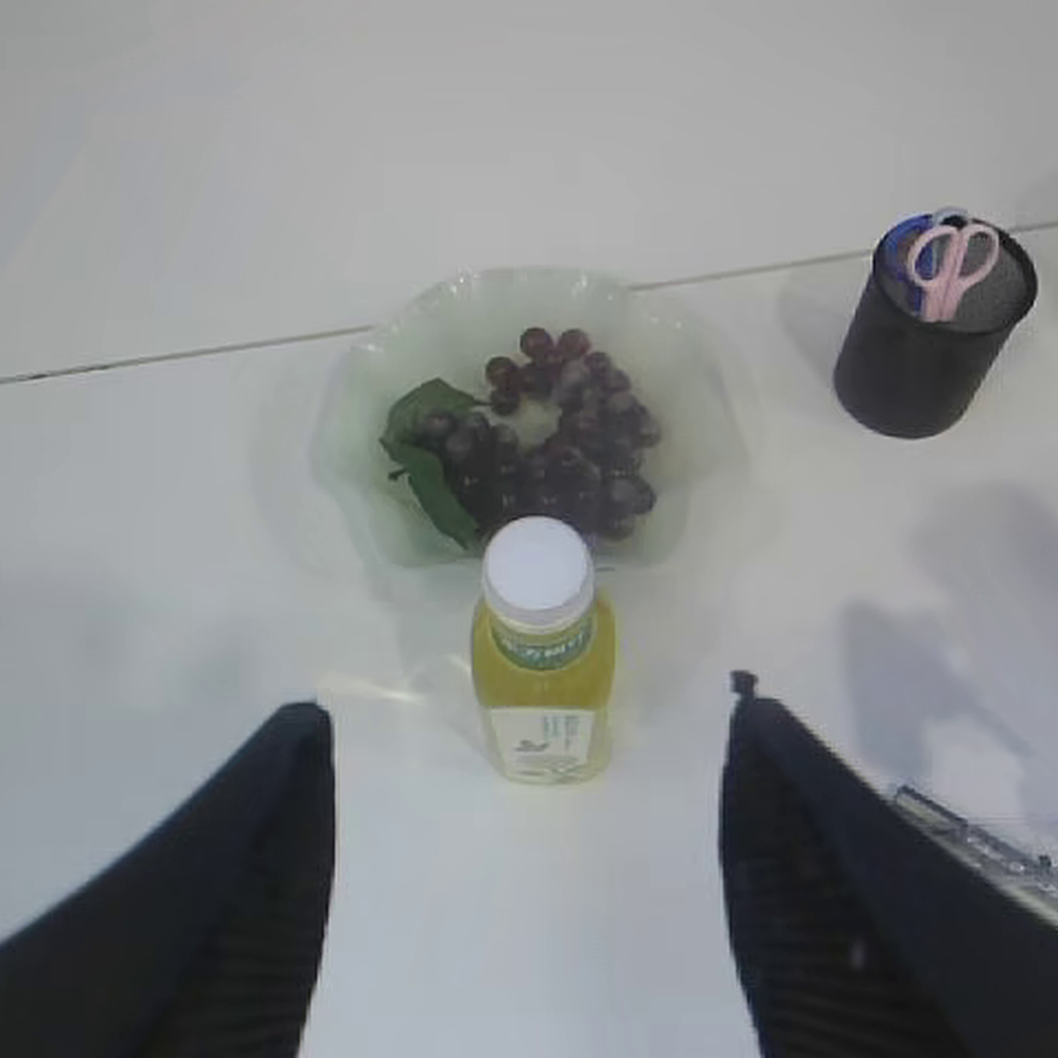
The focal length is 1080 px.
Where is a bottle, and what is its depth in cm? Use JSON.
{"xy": [545, 629], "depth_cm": 39.5}
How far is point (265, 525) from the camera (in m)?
0.636
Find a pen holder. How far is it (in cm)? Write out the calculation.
Location: (909, 375)
Endpoints: (858, 304), (996, 350)
Size in pixels = sqrt((996 - 858)^2 + (350 - 304)^2) = 145 px
Actual size ≈ 7.4 cm
Depth = focal length * actual size / size in pixels = 1080 * 7.4 / 145 = 55.1 cm
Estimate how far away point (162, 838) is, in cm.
8.8
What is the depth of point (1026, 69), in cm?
79.2
